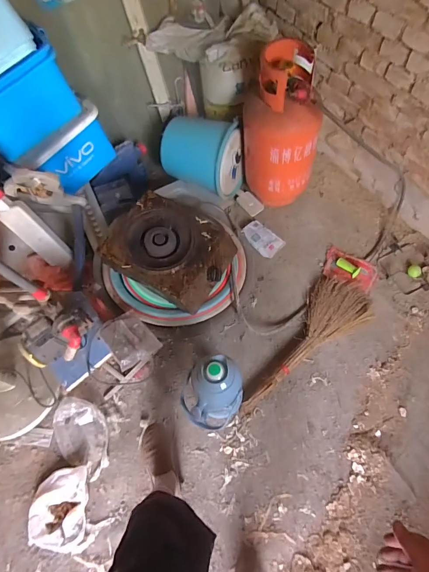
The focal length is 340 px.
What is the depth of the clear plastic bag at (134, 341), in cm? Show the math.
Edge pixels: (117, 317), (144, 361)
Actual span ≈ 16.1 cm
Span in pixels = √((144 - 117)² + (361 - 317)²) = 52 px
Distance = focal length · actual span / span in pixels = 340 · 16.1 / 52 = 105.3 cm
